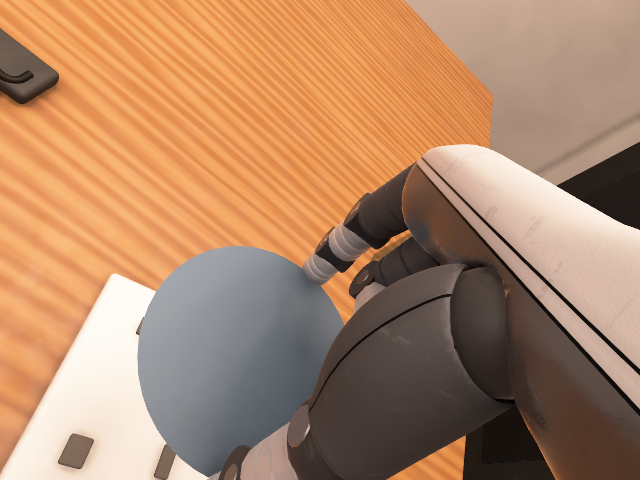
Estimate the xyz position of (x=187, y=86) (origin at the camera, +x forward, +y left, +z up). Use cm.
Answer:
(58.5, 17.8, 20.6)

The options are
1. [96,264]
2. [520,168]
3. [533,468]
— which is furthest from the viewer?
[533,468]

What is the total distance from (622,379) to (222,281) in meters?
0.19

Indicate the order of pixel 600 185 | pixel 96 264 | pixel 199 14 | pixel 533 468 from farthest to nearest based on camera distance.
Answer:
1. pixel 600 185
2. pixel 533 468
3. pixel 199 14
4. pixel 96 264

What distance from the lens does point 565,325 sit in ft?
0.26

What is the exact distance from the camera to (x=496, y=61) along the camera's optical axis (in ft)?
7.09

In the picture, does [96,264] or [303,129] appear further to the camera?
[303,129]

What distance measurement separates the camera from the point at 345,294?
23.37 inches

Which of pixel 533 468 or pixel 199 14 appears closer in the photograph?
pixel 199 14

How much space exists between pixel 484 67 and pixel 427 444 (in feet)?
7.94

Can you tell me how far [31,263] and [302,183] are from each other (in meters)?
0.36

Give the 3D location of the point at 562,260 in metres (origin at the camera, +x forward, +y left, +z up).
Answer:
(0.088, -0.049, -0.004)

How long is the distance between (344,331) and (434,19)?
234.1 cm

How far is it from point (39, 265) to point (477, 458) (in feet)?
5.11

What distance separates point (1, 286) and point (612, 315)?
428 millimetres

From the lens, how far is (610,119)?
2.18 metres

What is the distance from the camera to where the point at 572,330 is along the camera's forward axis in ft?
0.26

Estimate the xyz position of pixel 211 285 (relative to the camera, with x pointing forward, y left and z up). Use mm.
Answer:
(229, 57, -24)

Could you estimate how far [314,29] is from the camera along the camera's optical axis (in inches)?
33.42

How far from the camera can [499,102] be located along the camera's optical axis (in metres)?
2.29

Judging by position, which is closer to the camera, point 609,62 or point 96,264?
point 96,264

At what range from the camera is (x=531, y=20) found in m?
2.00

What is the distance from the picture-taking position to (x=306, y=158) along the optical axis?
26.29 inches
